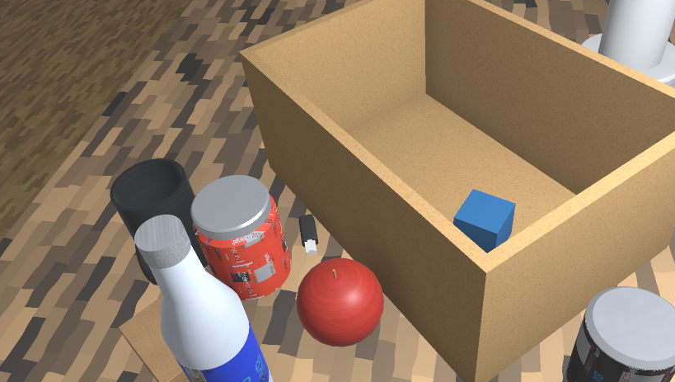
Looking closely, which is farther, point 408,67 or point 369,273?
point 408,67

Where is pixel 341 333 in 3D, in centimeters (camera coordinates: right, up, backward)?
(0.4, -12.4, -49.5)

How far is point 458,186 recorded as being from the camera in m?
0.668

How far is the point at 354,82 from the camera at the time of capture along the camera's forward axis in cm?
72.1

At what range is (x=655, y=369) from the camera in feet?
1.205

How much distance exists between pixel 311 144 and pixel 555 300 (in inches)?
10.36

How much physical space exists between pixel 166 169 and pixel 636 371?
0.464m

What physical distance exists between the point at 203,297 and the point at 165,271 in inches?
1.54

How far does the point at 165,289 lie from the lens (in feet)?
1.206

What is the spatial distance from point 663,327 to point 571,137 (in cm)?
26.6

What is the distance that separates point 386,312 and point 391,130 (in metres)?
0.281

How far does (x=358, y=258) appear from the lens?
0.594m

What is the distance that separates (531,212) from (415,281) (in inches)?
8.22

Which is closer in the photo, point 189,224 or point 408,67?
point 189,224

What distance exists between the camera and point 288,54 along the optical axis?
64.2cm

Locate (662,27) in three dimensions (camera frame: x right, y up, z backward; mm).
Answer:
(397, 199, -692)

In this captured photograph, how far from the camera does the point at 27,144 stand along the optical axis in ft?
7.130

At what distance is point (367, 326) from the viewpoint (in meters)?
0.502

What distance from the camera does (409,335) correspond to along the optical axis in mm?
539

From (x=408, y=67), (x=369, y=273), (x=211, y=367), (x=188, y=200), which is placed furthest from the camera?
(x=408, y=67)

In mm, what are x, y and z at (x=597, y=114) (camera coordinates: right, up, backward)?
(256, 75, -557)

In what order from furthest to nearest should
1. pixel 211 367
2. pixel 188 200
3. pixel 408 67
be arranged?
pixel 408 67 → pixel 188 200 → pixel 211 367

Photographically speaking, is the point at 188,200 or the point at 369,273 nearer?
the point at 369,273
